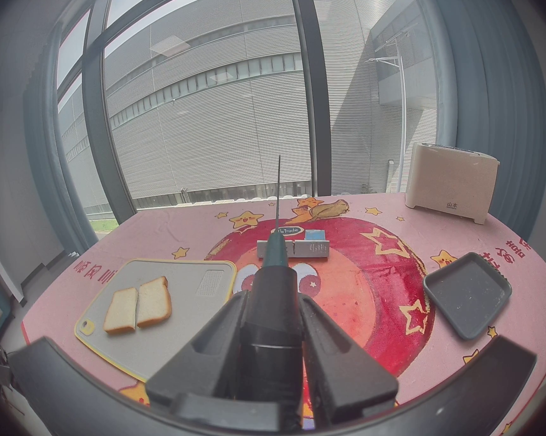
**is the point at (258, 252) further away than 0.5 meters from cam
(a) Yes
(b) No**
b

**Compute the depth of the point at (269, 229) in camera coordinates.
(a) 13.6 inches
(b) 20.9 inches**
a

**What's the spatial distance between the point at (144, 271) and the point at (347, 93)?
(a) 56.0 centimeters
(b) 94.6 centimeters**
b

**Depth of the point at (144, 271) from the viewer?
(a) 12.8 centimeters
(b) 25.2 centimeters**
b

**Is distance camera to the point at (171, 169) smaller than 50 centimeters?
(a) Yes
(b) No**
b

